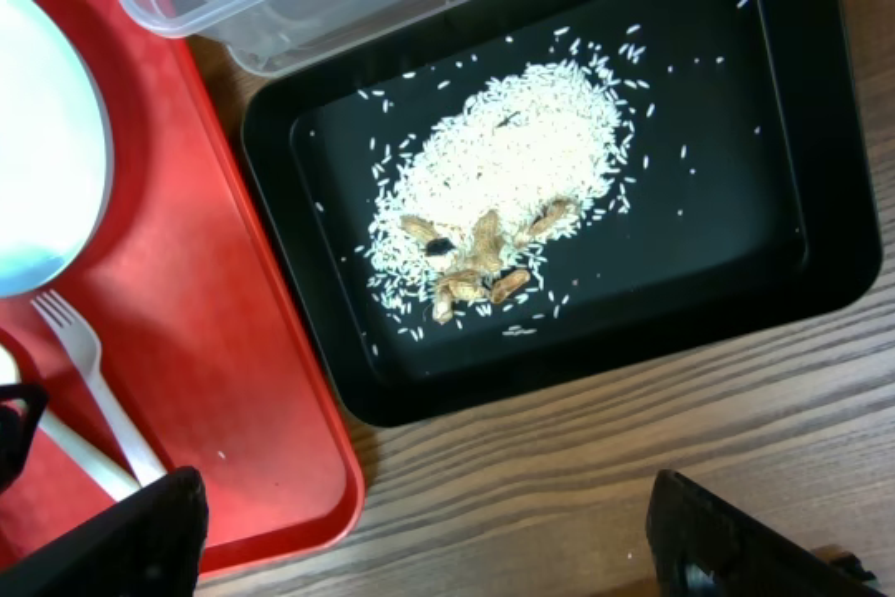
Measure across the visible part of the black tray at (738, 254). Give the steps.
Real size ≈ 27.7 cm
Opposite edges: (276, 255), (855, 101)
Apparent size = sqrt((855 - 276)^2 + (255 - 101)^2) = 599 px
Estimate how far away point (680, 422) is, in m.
0.311
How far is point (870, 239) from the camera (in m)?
0.245
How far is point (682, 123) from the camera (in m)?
0.273
